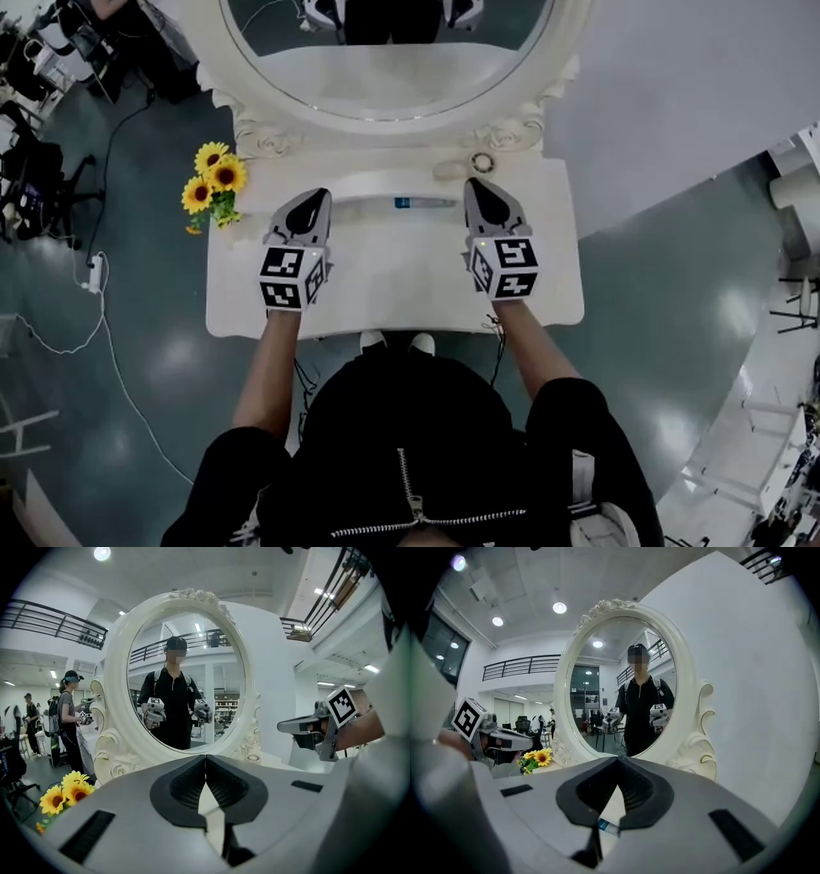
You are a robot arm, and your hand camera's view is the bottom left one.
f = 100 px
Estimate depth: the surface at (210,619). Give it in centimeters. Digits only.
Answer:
35.0
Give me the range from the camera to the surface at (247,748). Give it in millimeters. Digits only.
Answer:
410
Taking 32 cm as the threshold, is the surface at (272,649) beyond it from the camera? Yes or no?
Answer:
Yes
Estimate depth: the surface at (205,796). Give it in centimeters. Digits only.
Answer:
22.2
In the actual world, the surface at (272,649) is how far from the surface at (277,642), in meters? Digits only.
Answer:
0.094
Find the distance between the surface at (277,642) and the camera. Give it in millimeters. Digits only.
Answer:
614
